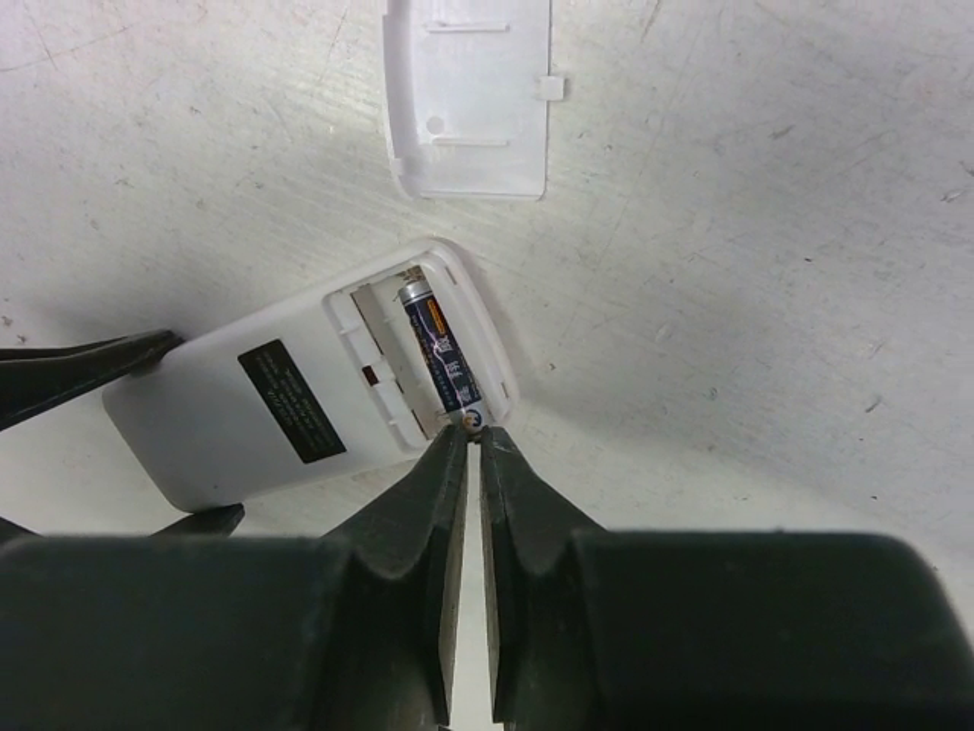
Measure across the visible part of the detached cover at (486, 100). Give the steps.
True size ≈ 4.0 cm
Edge pixels: (387, 100), (559, 100)
Size in the image = 559 - 387 = 172 px
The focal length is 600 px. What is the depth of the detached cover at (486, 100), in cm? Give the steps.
Distance = focal length * true size / size in the image = 600 * 4.0 / 172 = 14.0 cm
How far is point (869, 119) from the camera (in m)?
0.12
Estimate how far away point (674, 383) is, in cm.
15.7
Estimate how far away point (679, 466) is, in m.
0.17
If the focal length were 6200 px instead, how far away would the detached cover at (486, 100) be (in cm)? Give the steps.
Distance = focal length * true size / size in the image = 6200 * 4.0 / 172 = 144.2 cm
